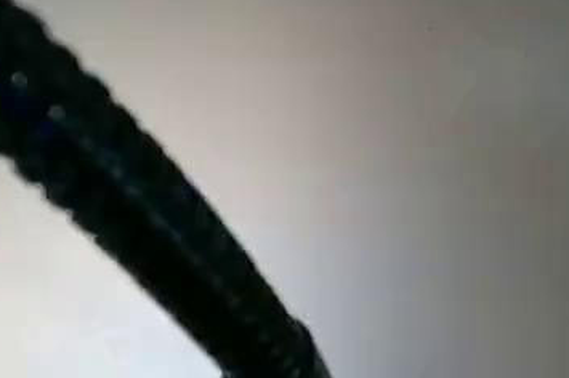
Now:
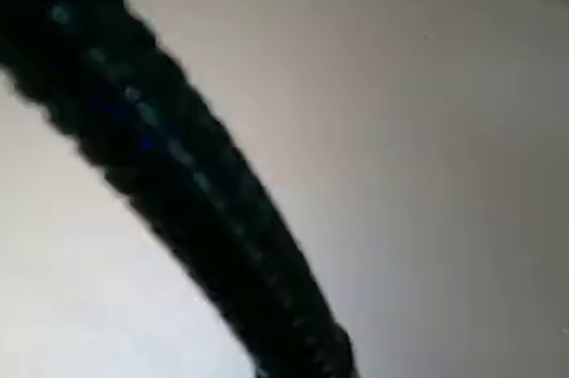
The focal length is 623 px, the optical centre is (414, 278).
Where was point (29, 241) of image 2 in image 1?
[46, 243]
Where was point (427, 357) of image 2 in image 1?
[436, 349]
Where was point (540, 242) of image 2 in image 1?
[547, 232]
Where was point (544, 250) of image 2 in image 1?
[550, 240]
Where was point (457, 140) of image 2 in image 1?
[462, 132]
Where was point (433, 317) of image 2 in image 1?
[442, 309]
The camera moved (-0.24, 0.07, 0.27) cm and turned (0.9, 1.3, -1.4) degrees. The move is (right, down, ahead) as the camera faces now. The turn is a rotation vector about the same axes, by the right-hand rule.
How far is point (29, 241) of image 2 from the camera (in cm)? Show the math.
Same point in image 1: (46, 243)
Lens distortion: small
With the camera's turn undone = (46, 243) rotated by (-0.9, -1.3, 1.4) degrees = (28, 243)
Shift in y = 243 - 241 = 2 px, too small to triangulate
Depth by eye ≈ 26.5 cm
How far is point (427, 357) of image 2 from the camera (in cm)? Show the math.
Same point in image 1: (436, 349)
Lens distortion: small
With the camera's turn undone = (436, 349) rotated by (-0.9, -1.3, 1.4) degrees = (420, 359)
Shift in x = 420 - 427 = -7 px, too small to triangulate
Depth by eye ≈ 21.4 cm
